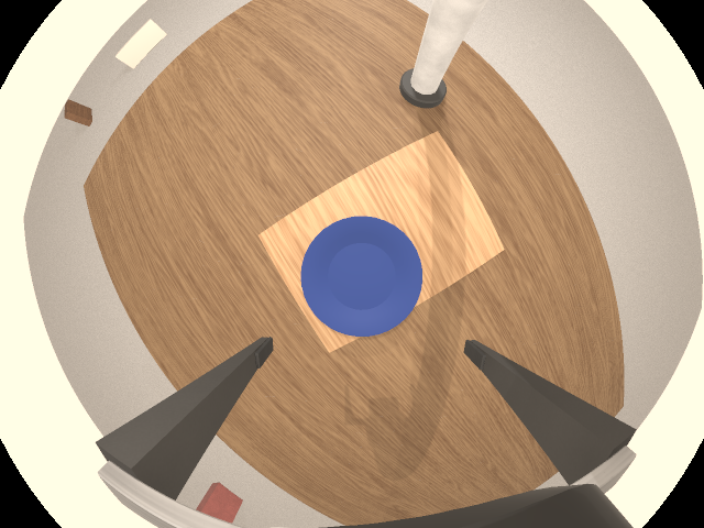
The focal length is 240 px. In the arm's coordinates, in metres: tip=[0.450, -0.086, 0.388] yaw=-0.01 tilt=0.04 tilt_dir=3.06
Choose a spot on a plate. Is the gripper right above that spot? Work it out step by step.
Plate: at (361, 276)
Going straight down, the gripper lands at: (367, 274)
Offset right in the picture ≈ -0.010 m
Offset up in the picture ≈ -0.004 m
Picture right, in the arm's axes = (cos(yaw), sin(yaw)) = (cos(-0.01), sin(-0.01)) = (1.000, -0.010)
Picture up, in the arm's axes = (-sin(yaw), cos(yaw)) = (0.010, 1.000)
Move = offset right * picture right + offset up * picture up = -0.010 * (1.000, -0.010) + (-0.004) * (0.010, 1.000) = (-0.010, -0.004) m
Goal = tip + move = (0.450, -0.086) + (-0.010, -0.004) = (0.440, -0.090) m
Distance to move = sqrt((-0.010)^2 + (-0.004)^2) = 0.011 m
Lined up (within 0.02 m)? 0.011 < 0.02, so yes
